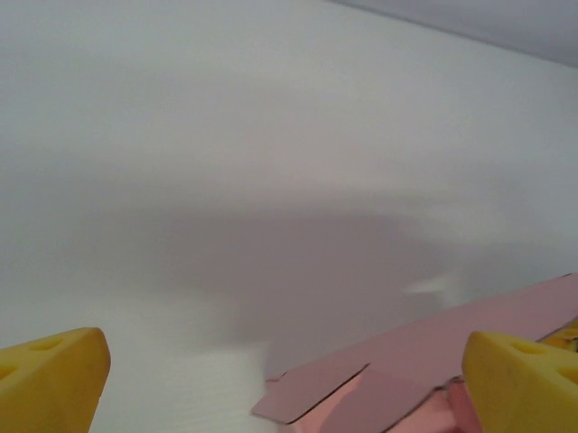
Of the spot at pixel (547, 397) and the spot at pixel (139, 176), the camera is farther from the spot at pixel (139, 176).
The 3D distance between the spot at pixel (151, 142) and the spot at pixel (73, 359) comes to 24.9 cm.
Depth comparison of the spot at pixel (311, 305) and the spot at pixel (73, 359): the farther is the spot at pixel (311, 305).
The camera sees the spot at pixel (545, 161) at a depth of 51.0 cm.
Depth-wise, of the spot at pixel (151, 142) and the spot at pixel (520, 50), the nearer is the spot at pixel (151, 142).
